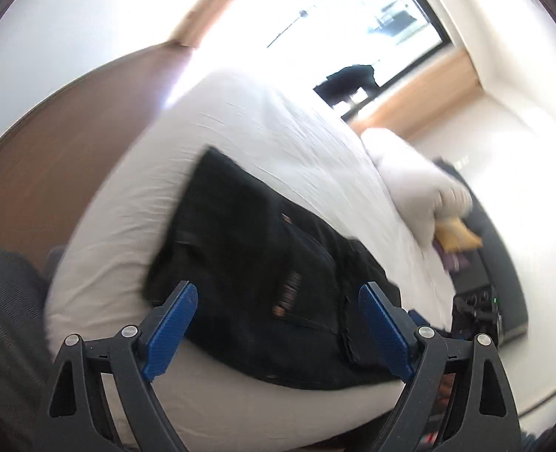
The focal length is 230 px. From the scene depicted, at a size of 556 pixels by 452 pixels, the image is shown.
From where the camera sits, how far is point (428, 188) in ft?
3.939

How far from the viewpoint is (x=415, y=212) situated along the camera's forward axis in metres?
1.228

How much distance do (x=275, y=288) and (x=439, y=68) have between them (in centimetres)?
338.7

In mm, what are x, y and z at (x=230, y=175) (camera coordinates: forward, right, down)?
(274, -59, -62)

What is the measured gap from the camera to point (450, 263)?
1.449m

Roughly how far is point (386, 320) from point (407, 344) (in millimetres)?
18

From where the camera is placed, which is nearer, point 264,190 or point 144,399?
point 144,399

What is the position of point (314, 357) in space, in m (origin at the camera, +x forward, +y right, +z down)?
(0.246, 0.045, 0.162)

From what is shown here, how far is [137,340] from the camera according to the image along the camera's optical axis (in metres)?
0.063

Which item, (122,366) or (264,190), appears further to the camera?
(264,190)

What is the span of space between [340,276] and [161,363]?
0.347 metres

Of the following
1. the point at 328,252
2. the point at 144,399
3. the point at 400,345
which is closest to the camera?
the point at 144,399

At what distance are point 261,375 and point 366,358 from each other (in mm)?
198

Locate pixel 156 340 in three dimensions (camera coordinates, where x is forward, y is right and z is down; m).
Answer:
(0.067, -0.044, 0.042)

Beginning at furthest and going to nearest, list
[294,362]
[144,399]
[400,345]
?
[294,362]
[400,345]
[144,399]

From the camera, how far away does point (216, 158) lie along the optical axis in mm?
278

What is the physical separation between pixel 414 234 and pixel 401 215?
0.492 ft

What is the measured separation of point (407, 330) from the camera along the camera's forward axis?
73 millimetres

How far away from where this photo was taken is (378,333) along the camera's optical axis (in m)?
0.090

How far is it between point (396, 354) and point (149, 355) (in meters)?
0.091

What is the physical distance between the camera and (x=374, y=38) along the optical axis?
6.868ft

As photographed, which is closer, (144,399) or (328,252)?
(144,399)

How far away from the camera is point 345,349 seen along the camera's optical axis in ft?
0.954
